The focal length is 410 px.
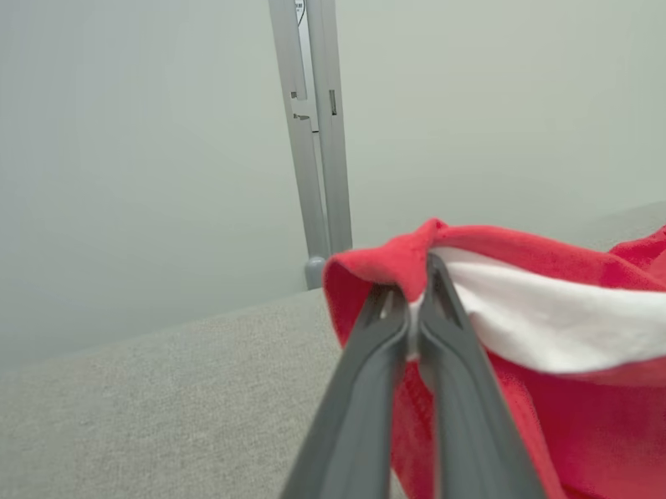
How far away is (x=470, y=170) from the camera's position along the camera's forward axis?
27.16 inches

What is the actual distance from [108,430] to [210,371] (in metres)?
0.069

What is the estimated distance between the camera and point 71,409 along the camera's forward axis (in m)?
0.298

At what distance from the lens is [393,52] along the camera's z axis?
1.864ft

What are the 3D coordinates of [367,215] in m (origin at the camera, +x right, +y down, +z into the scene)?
(0.060, -0.058, 0.681)

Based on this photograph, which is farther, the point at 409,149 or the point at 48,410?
the point at 409,149

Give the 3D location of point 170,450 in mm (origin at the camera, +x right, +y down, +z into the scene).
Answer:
(-94, 118, 253)

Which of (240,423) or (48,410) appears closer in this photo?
(240,423)

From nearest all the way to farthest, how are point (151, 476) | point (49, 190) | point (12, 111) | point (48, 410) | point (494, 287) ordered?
point (494, 287), point (151, 476), point (48, 410), point (12, 111), point (49, 190)

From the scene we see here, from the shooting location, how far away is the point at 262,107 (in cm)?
56.4

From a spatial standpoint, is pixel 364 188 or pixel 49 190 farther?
pixel 364 188

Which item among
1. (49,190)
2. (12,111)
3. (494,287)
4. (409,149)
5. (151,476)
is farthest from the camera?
(409,149)

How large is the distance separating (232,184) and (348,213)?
7.23 inches

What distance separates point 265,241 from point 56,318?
1.018ft

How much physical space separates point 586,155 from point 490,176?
230 mm

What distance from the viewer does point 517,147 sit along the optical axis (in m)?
0.693

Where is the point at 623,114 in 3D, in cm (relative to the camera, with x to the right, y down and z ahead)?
(57.4, -27.1, 72.2)

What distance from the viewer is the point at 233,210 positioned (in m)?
0.621

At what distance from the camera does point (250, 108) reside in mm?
561

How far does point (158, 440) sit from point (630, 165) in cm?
96.4

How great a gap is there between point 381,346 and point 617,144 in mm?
921

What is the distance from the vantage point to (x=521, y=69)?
2.055ft

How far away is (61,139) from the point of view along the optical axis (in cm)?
52.7
